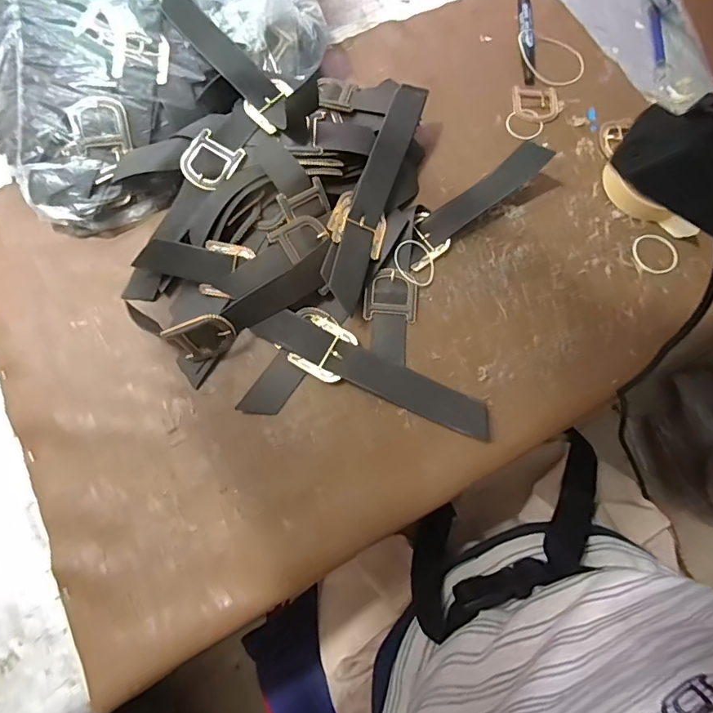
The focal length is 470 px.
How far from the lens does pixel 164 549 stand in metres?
0.385

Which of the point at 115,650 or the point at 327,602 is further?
the point at 327,602

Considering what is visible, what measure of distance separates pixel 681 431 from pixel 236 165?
1093mm

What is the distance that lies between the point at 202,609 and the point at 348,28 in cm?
59.7

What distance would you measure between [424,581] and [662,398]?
846 mm

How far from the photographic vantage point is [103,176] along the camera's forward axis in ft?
1.350

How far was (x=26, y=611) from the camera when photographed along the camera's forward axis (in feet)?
1.230

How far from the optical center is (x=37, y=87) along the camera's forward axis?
395 millimetres

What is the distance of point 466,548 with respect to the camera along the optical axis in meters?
0.507

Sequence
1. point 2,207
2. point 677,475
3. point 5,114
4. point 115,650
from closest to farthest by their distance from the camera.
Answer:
point 115,650 < point 5,114 < point 2,207 < point 677,475

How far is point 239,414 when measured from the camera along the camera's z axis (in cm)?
40.5

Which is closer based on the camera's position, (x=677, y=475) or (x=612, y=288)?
(x=612, y=288)

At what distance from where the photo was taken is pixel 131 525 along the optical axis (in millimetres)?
388

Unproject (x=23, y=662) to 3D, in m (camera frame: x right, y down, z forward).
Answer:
(-0.239, 0.214, 0.369)

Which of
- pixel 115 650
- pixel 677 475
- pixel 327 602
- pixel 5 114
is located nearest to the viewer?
pixel 115 650

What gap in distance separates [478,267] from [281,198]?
0.194 meters

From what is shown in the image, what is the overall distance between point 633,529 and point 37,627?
55.0 centimetres

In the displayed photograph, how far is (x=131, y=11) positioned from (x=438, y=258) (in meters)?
0.373

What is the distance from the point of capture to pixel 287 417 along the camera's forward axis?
407mm

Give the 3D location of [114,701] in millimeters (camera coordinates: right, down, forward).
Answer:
(-169, 235, 364)

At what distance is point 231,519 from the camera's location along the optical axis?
0.389 m

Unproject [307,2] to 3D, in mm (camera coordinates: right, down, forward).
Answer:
(-50, -363, 429)

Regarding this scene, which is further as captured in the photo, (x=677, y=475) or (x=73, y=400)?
(x=677, y=475)
